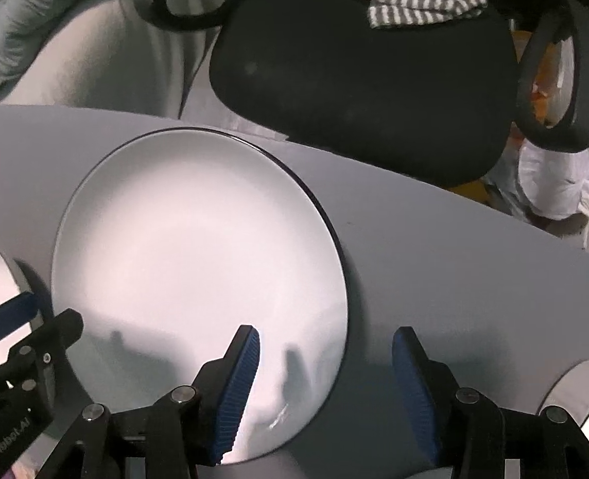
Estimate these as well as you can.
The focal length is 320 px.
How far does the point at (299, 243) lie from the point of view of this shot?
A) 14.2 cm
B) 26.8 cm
A)

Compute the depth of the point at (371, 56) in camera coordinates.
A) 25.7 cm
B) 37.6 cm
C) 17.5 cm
B)

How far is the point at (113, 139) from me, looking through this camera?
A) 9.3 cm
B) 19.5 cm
B)

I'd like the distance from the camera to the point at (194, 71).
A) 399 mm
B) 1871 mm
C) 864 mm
C)

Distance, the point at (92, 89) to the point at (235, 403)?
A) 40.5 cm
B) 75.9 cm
B)

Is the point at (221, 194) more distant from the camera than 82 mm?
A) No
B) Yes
B)

